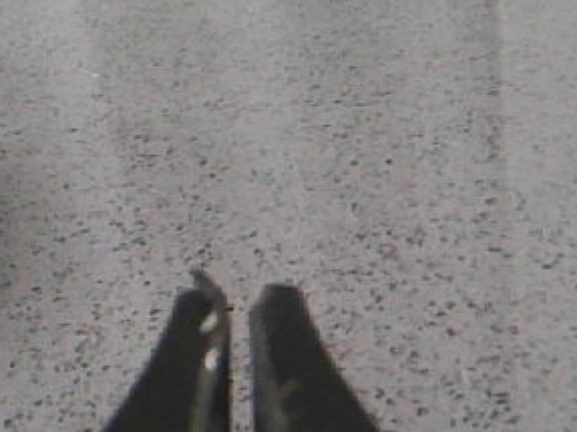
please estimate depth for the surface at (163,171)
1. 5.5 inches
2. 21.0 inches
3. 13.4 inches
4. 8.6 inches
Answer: 3. 13.4 inches
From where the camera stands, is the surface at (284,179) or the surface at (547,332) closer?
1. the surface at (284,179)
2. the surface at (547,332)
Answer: 2. the surface at (547,332)
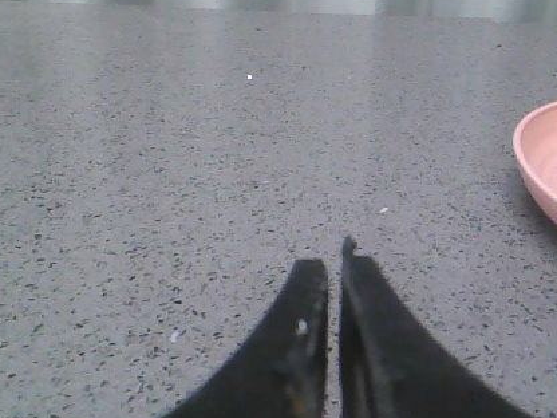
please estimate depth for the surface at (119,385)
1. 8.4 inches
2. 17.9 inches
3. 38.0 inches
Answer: 1. 8.4 inches
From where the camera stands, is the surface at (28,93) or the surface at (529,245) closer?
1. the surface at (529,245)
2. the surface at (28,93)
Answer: 1. the surface at (529,245)
